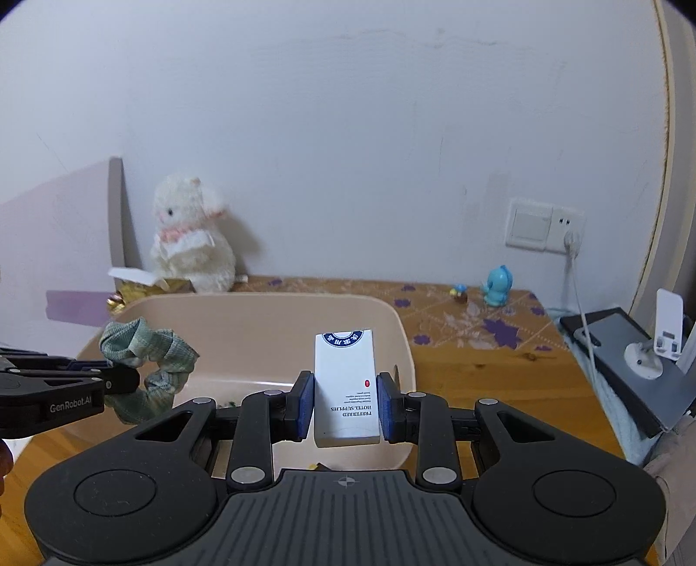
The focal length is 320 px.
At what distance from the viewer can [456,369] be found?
403 millimetres

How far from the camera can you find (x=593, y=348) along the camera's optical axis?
0.471 metres

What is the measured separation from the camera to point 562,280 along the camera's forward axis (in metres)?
0.579

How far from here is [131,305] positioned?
0.315m

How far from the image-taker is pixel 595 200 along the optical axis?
0.484 meters

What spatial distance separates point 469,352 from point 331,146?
1.314 feet

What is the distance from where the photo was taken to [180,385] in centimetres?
21.9

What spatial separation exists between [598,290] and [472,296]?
34.1 cm

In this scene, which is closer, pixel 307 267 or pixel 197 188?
pixel 197 188

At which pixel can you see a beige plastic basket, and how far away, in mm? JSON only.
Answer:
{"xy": [261, 305], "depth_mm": 334}

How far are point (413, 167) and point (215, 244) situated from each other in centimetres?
36.9

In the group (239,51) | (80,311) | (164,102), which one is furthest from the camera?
(80,311)

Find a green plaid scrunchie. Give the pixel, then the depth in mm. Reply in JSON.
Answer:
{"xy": [165, 348], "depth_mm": 197}

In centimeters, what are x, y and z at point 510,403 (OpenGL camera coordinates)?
(19.7, -11.8, -34.6)

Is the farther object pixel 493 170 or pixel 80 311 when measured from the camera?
pixel 80 311

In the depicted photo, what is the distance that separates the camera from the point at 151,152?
530 mm

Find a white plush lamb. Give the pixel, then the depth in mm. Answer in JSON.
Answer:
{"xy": [192, 235], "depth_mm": 496}

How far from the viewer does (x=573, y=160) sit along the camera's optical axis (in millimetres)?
455

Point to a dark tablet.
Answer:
(631, 370)

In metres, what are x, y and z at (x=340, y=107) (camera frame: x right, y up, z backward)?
(-0.013, 0.334, -0.474)

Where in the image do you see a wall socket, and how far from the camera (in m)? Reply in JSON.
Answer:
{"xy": [544, 227], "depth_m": 0.528}

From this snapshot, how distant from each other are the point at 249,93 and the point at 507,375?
0.612 meters
